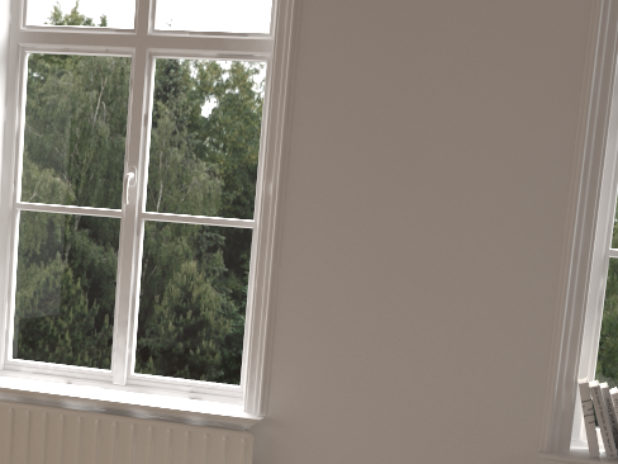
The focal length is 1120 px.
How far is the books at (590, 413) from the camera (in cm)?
369.1
